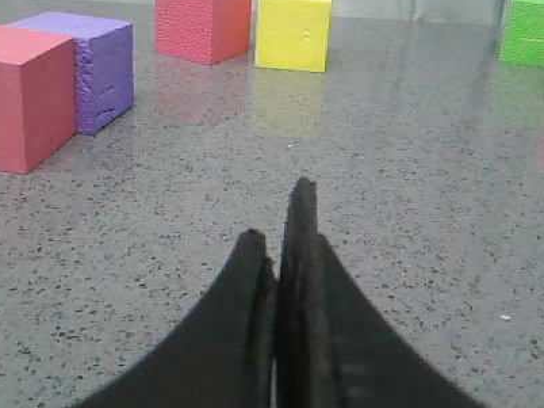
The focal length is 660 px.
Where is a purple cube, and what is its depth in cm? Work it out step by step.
Location: (103, 39)
Endpoints: (62, 12), (125, 110)
Span in pixels = √((125 − 62)² + (110 − 12)²) = 117 px
Real span ≈ 7.5 cm
Distance from the camera = focal length × real span / span in pixels = 660 × 7.5 / 117 = 42.3 cm
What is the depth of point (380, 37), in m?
0.702
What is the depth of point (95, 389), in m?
0.214
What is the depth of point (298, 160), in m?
0.394
